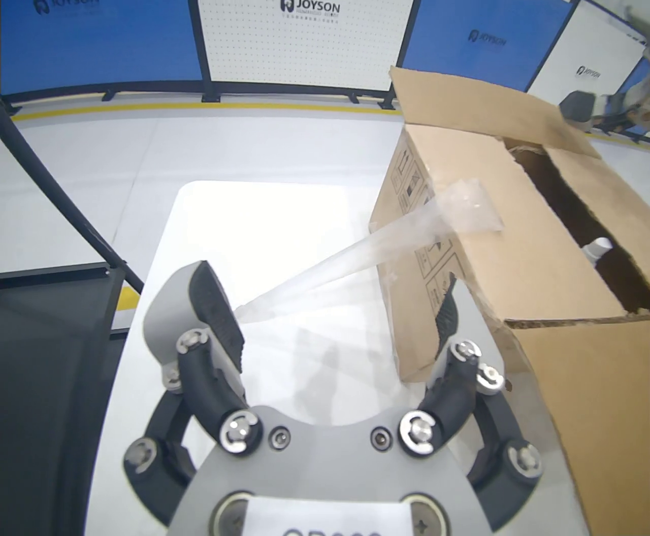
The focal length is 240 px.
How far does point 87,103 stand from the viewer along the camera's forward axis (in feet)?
5.12

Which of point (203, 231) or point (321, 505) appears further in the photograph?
point (203, 231)

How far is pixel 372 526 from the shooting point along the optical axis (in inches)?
1.70

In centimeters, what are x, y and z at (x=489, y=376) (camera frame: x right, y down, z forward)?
(5.3, 3.6, 7.8)

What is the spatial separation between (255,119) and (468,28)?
5.823 feet

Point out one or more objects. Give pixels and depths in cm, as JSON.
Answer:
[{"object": "table", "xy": [244, 229], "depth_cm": 35.5}, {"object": "box", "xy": [508, 244], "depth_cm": 17.0}]

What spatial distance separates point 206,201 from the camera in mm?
377

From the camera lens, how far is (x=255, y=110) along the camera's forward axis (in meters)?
1.74

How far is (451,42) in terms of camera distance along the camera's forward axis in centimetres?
176.7

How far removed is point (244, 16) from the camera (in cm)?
143.8

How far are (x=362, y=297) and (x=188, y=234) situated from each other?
0.26 meters

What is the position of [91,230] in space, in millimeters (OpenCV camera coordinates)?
(-432, -69, 417)

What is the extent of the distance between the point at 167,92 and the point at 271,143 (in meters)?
1.03

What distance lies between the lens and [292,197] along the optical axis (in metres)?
0.40

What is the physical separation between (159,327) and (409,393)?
25.2 centimetres

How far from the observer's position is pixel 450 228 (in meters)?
0.17

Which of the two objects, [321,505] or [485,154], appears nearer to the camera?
[321,505]

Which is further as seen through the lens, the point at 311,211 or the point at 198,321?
the point at 311,211
